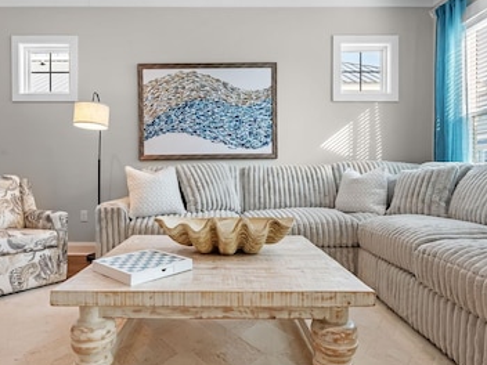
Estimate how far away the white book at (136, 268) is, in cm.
142.4
